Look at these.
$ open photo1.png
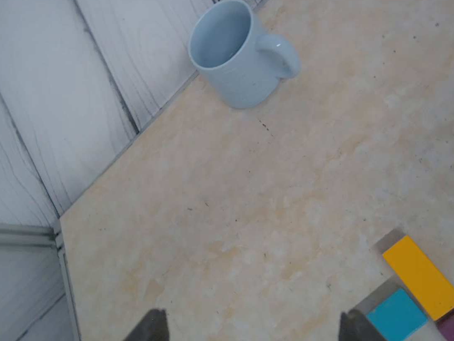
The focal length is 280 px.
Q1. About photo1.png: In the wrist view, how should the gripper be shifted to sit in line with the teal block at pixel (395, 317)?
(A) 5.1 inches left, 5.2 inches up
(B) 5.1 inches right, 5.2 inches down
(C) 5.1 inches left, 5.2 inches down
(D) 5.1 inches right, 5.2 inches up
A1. (B)

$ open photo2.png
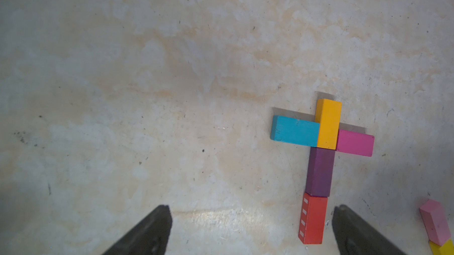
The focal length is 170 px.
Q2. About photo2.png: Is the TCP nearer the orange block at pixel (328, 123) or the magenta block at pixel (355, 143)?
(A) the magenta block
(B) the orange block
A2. (B)

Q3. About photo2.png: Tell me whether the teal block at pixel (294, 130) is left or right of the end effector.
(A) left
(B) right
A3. (B)

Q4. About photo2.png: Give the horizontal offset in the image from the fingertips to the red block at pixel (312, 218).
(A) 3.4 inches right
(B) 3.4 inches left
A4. (A)

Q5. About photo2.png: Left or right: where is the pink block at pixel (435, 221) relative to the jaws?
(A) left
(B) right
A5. (B)

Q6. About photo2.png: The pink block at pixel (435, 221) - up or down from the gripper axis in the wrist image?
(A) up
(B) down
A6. (B)

